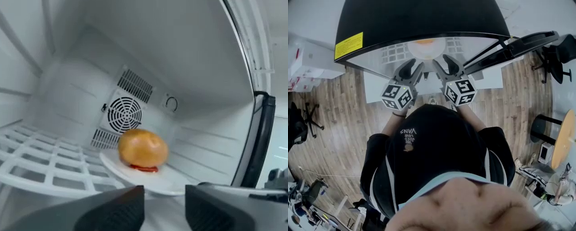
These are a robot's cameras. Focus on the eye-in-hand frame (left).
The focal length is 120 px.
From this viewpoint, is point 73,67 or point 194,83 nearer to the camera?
point 73,67

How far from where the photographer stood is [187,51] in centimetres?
19.4

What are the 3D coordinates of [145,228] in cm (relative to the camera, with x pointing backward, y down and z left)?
(-23.1, 28.6, 0.8)

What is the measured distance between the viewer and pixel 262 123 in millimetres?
189

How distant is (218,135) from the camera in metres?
0.25

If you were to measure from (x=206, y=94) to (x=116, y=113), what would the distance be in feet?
0.75

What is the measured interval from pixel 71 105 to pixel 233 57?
0.30 metres

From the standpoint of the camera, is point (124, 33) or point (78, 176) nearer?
point (78, 176)

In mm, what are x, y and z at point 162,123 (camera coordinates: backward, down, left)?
(-338, 24, -50)

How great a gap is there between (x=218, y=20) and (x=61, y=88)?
27.0cm

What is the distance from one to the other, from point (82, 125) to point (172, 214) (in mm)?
303

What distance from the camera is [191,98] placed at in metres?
0.34

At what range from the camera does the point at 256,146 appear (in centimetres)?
18.3

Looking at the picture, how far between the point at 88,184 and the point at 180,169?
26.0 centimetres

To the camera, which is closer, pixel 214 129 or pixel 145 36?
pixel 145 36

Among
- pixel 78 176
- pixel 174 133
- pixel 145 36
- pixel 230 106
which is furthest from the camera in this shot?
pixel 174 133

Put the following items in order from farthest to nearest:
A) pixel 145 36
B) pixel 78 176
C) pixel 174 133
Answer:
1. pixel 174 133
2. pixel 145 36
3. pixel 78 176

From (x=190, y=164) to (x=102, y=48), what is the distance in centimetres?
33.8

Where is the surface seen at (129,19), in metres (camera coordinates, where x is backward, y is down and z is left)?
(-0.177, -0.159, 0.030)

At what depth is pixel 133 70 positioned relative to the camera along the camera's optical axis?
27.7 centimetres

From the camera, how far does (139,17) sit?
0.17m

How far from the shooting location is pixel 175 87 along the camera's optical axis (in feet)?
1.07

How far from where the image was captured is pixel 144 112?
30.3 centimetres
